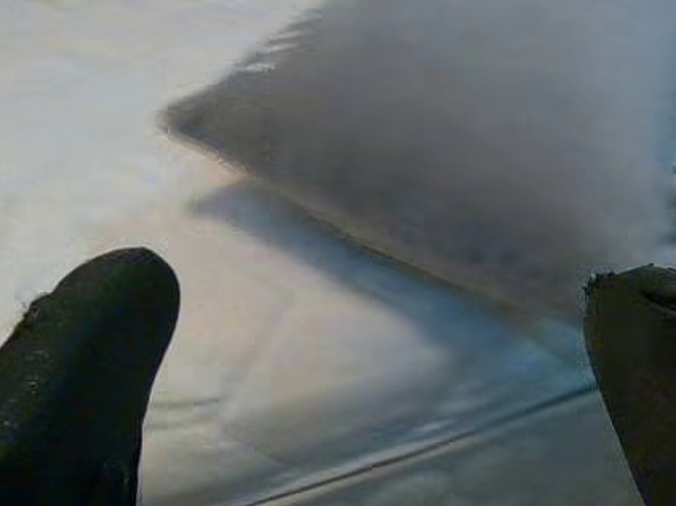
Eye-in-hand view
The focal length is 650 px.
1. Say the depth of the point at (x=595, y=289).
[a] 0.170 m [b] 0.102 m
[b]
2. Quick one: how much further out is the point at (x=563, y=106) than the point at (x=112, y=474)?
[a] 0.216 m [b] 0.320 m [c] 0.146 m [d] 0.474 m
[a]
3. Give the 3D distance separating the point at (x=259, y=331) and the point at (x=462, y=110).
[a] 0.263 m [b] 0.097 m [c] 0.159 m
[c]
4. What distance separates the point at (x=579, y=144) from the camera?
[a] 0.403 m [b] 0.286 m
[b]
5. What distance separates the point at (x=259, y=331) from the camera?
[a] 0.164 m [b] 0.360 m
[b]
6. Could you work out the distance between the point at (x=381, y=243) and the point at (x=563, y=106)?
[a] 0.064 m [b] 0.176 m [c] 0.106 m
[c]
